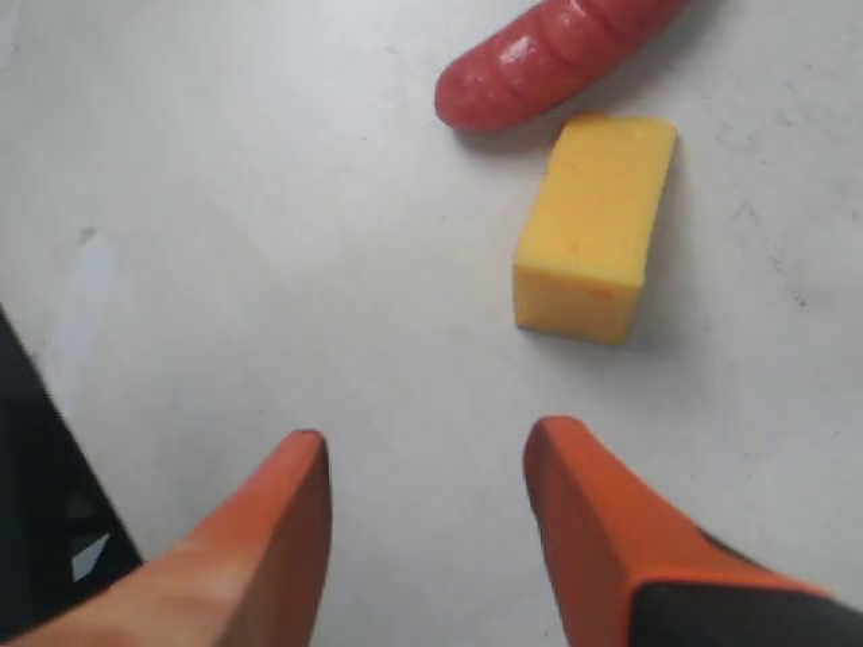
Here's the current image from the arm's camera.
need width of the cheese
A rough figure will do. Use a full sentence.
A grasp on the cheese requires a jaw opening of about 32 mm.

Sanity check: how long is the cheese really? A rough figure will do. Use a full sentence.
End to end, the cheese spans about 67 mm.

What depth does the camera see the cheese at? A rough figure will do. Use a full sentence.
The cheese sits 174 mm from the camera.

